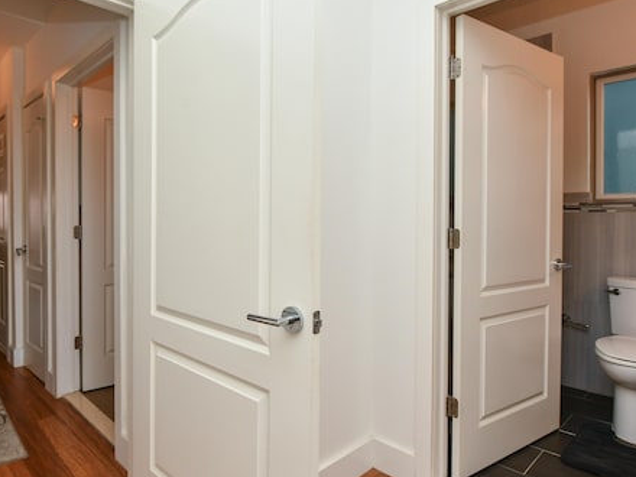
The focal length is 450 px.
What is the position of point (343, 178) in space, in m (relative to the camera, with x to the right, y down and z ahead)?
(0.10, -0.25, 1.91)

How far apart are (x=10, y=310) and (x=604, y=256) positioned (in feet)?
13.6

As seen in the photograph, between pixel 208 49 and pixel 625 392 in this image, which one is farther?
pixel 625 392

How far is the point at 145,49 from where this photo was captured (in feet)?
5.10

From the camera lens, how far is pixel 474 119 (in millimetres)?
1992

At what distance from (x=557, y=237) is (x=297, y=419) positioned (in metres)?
1.86

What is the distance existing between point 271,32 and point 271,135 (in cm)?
27

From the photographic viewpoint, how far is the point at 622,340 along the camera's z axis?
8.58 ft

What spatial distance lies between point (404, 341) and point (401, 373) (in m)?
0.14

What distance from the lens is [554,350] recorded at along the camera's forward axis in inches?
95.9

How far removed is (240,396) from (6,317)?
10.2 feet

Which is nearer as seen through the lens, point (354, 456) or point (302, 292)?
point (302, 292)

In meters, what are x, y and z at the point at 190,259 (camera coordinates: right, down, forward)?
(-0.41, 0.07, 1.39)

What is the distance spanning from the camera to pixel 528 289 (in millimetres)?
2260

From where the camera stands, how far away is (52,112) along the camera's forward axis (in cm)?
268

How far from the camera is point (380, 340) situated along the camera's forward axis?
2061 millimetres

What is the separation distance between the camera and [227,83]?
1.26 metres

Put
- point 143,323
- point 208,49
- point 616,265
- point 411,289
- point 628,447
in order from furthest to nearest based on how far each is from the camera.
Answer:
point 616,265 → point 628,447 → point 411,289 → point 143,323 → point 208,49

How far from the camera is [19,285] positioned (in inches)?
126

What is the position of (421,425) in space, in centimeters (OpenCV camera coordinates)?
(41, 77, 194)

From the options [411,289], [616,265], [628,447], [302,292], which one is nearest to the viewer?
[302,292]

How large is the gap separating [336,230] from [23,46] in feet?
10.1

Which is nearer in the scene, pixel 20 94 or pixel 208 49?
pixel 208 49
